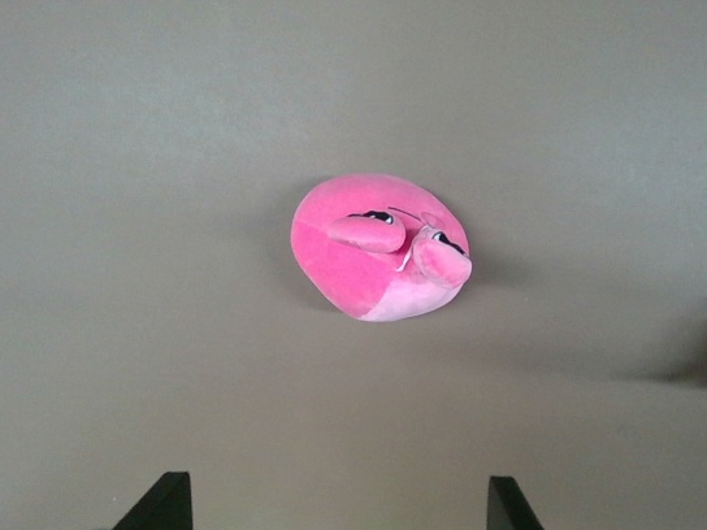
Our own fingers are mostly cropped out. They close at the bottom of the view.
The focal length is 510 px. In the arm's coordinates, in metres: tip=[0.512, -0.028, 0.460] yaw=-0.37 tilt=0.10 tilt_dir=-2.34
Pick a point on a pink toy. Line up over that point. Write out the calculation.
Pink toy: pixel (384, 250)
Where the gripper would land: (375, 318)
Gap right in the picture ≈ 0.010 m
Gap up in the picture ≈ 0.070 m
Picture right, in the arm's axes = (cos(yaw), sin(yaw)) = (cos(-0.37), sin(-0.37)) = (0.932, -0.362)
Picture up, in the arm's axes = (-sin(yaw), cos(yaw)) = (0.362, 0.932)
Move = gap right × picture right + gap up × picture up = 0.010 × (0.932, -0.362) + 0.070 × (0.362, 0.932) = (0.035, 0.062) m
Target = tip + move = (0.512, -0.028) + (0.035, 0.062) = (0.547, 0.034) m
Distance to move = √(0.035² + 0.062²) = 0.071 m
Already lined up (within 0.02 m)? 0.071 ≥ 0.02, so no
